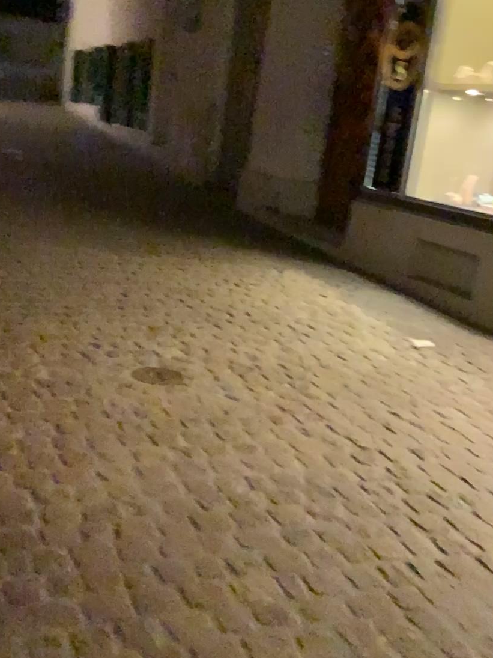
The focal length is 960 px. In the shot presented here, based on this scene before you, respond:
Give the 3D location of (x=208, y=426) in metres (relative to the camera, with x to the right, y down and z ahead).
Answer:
(-0.13, 0.32, 3.14)

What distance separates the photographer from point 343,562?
2.40 meters

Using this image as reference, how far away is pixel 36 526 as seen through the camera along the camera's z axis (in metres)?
2.39

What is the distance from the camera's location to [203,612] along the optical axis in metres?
2.12

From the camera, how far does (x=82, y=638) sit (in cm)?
198

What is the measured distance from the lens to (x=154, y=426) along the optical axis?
3079 mm

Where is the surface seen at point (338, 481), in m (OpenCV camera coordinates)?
(0.27, 0.45, 2.86)

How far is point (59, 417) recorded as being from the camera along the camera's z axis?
120 inches

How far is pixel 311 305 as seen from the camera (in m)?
4.78

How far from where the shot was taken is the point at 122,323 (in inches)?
162

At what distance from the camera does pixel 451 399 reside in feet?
12.0
